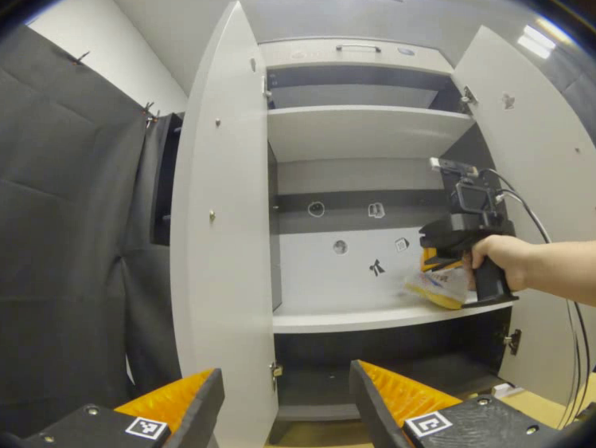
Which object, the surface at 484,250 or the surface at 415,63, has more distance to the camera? The surface at 415,63 lies farther out.
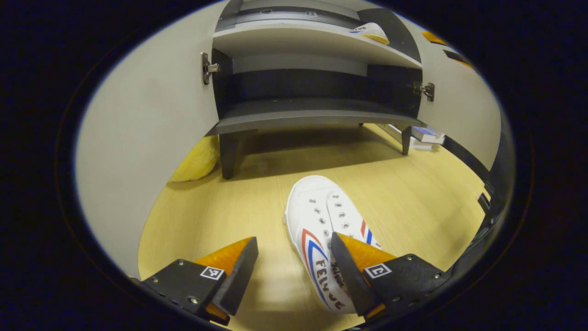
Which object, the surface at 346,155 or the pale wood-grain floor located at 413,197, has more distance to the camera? The surface at 346,155 lies farther out.
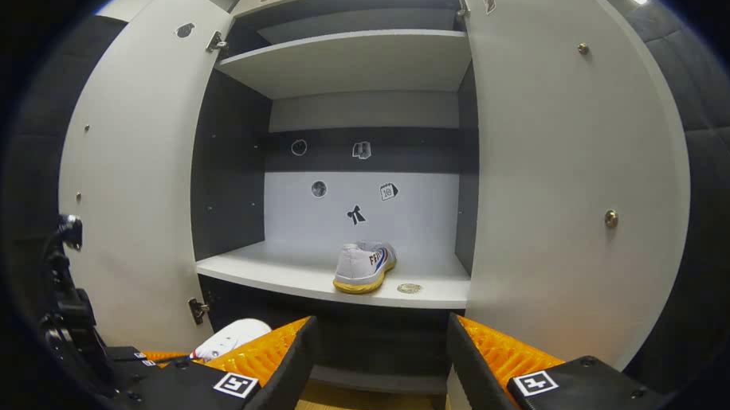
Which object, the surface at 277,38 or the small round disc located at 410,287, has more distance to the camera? The surface at 277,38 lies farther out.
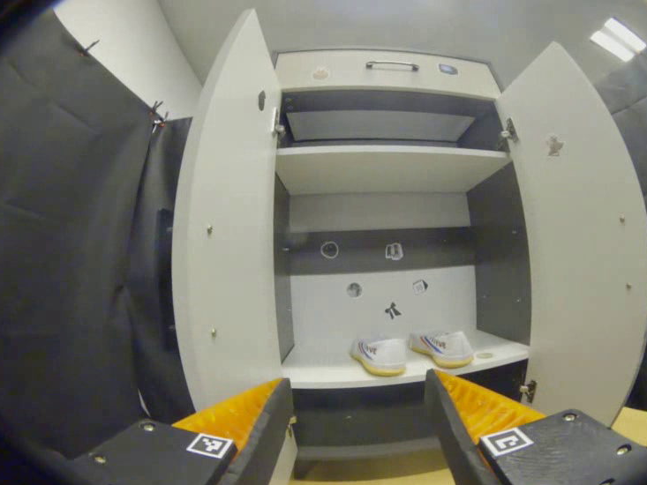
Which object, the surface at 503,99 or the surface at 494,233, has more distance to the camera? The surface at 494,233 lies farther out.
